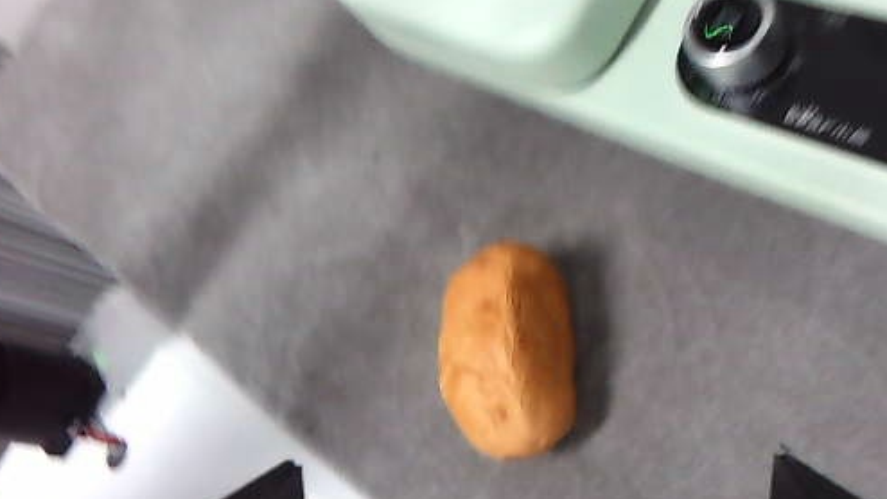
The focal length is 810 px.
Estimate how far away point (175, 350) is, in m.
0.502
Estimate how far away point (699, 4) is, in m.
0.295
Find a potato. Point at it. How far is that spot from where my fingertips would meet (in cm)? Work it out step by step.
Where the fingertips would meet: pixel (540, 486), depth: about 12.3 cm
Potato: pixel (510, 350), depth: about 32.6 cm
Forward = object depth - fingertip depth = 32.6 - 12.3 = 20.3 cm
Right of the fingertips: about -1.0 cm
Down from the fingertips: about -0.6 cm
Straight-line distance = sqrt(forward^2 + right^2 + down^2) = sqrt(20.3^2 + (-1.0)^2 + (-0.6)^2) = 20.3 cm
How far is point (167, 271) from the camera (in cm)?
52.7
